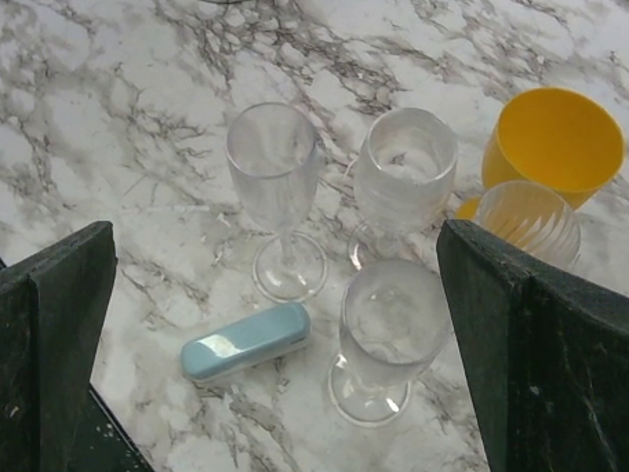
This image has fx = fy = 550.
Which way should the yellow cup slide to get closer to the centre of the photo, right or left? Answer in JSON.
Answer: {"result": "left"}
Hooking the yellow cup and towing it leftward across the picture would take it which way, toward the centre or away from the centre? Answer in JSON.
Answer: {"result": "toward the centre"}
